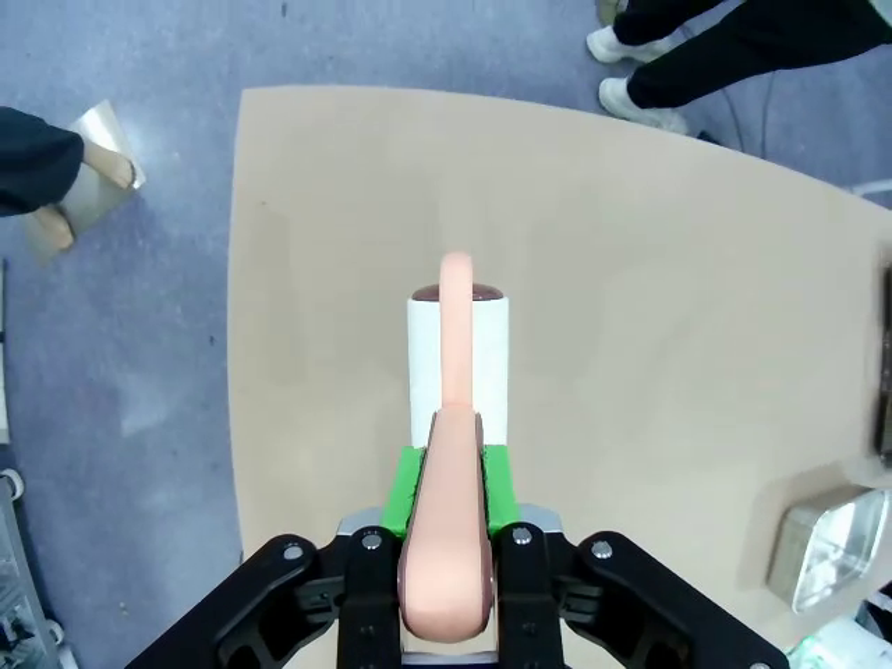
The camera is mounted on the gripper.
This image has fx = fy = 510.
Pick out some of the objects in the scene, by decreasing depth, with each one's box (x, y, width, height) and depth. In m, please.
1. black object: [613, 0, 279, 109]; 0.706 m
2. metal container: [768, 486, 121, 127]; 0.477 m
3. black object: [128, 523, 661, 146]; 0.102 m

